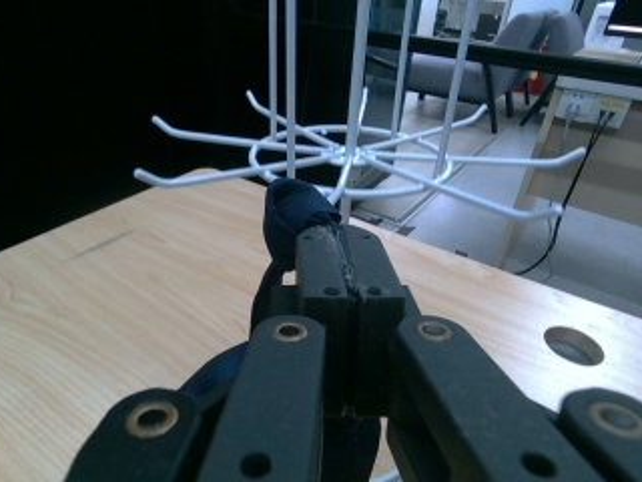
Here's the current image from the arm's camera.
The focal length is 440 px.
Prompt: Which is farther out, point (540,187) or point (480,187)?
Options: point (540,187) | point (480,187)
Response: point (480,187)

Prompt: I need to know which is nearer the camera, point (472,79) or point (622,296).
Options: point (472,79) | point (622,296)
Response: point (622,296)

Prompt: At what distance from the camera does point (524,95) appear?
Options: 3.61 meters | 1.92 meters
Response: 3.61 meters

Prompt: how far away is point (540,187) from point (319,312)
Options: 1.51 meters | 0.93 meters
Response: 1.51 meters

